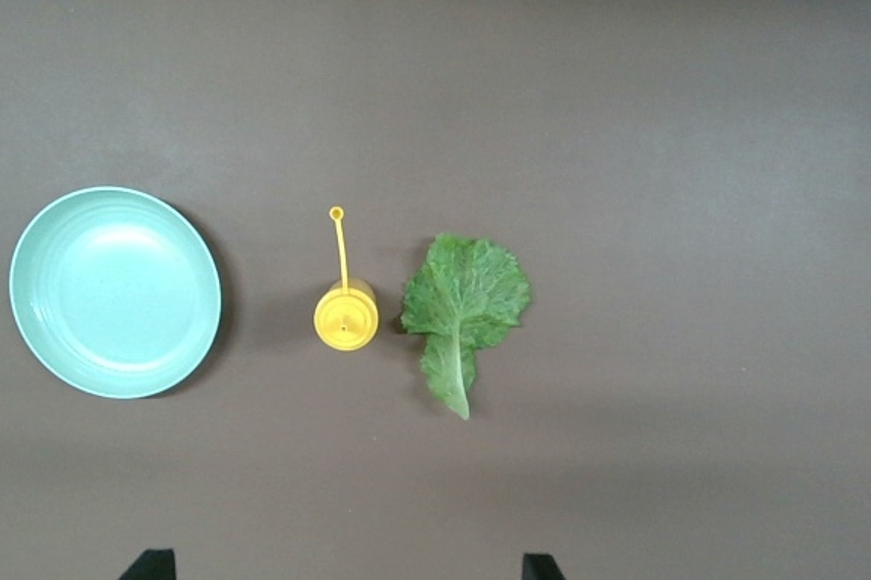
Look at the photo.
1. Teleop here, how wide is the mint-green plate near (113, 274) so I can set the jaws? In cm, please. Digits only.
20
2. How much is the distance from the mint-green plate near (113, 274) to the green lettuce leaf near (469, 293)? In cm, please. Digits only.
34
